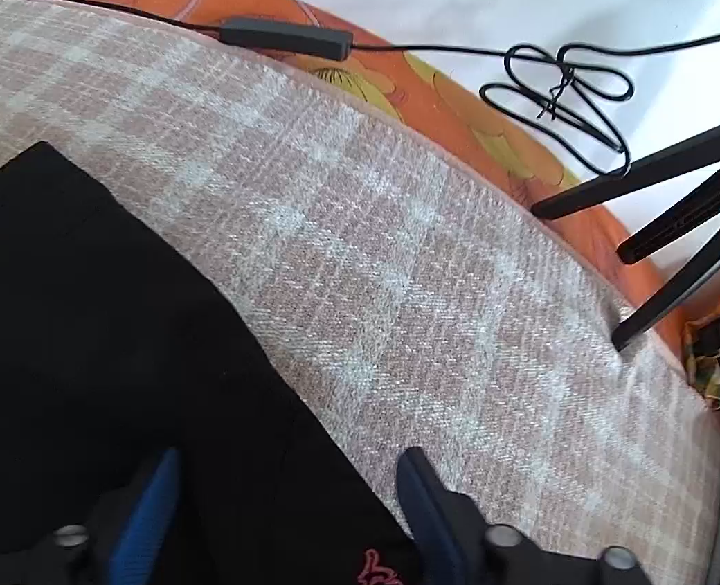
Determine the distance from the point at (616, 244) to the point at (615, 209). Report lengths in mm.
35 mm
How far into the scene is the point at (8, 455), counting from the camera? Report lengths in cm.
8 cm
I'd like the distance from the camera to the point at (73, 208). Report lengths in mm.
114 mm
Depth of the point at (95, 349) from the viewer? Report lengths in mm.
99 mm
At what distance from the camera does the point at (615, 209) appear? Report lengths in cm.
28 cm
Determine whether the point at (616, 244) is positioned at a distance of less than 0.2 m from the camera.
No
